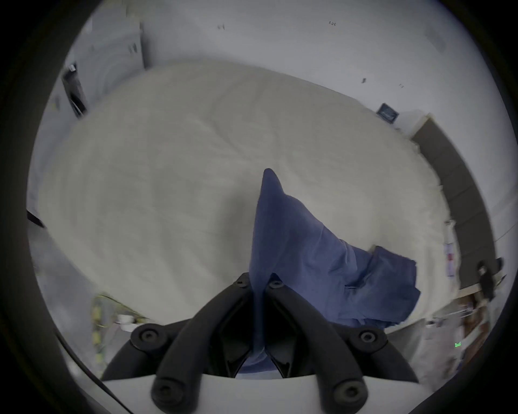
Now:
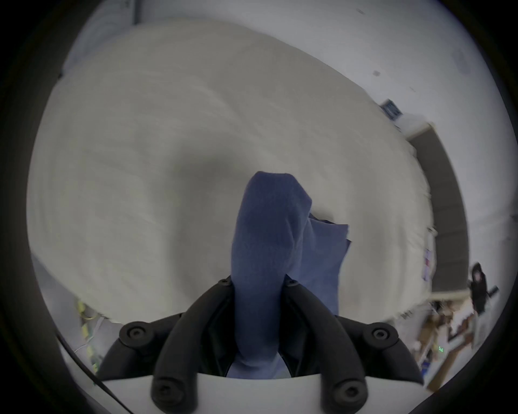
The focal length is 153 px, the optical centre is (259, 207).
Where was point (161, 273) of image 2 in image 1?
[153, 245]
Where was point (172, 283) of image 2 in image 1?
[159, 254]
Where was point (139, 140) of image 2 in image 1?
[149, 157]
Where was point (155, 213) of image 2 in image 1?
[155, 203]
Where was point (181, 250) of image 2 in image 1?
[170, 228]
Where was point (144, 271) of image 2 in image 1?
[141, 243]
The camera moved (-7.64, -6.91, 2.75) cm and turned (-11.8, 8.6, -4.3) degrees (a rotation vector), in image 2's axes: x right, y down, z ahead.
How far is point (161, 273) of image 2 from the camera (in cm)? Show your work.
Match in image 1: (153, 245)
Lens distortion: too large to triangulate
Depth: about 14.2 cm
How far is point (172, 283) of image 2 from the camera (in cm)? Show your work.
Match in image 1: (159, 254)
Lens distortion: too large to triangulate
Depth: about 14.4 cm
